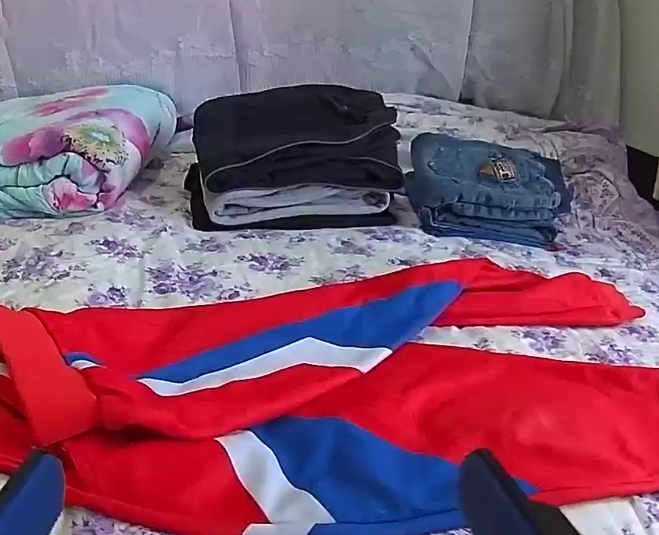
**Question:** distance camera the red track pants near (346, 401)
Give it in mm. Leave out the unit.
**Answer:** 302

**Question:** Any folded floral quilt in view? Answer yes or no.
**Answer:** yes

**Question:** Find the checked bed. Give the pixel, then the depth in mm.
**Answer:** no checked bed in view

